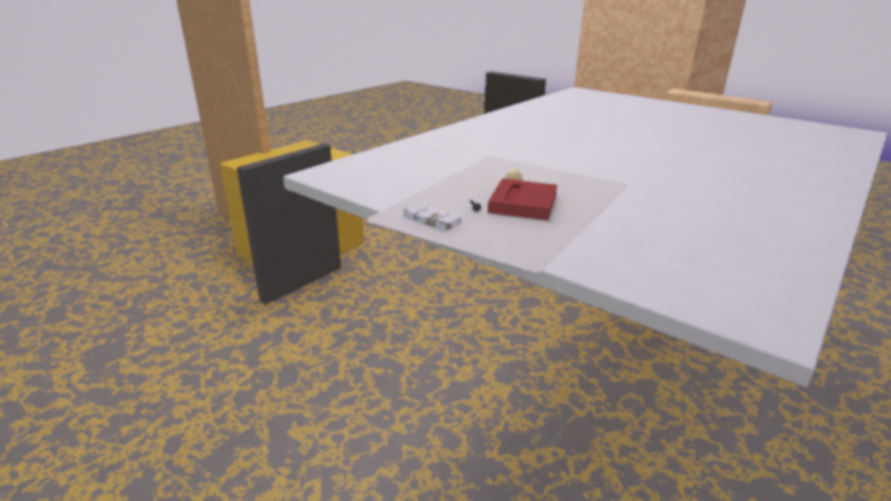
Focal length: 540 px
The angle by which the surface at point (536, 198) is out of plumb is 90 degrees.
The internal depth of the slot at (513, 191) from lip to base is 9 millimeters.
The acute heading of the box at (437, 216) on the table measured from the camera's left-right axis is 39 degrees.
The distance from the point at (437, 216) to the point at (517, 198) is 167 millimeters.
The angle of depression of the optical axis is 28 degrees.
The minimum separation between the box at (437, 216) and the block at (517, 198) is 71 millimeters.
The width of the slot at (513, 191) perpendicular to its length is 21 millimeters.
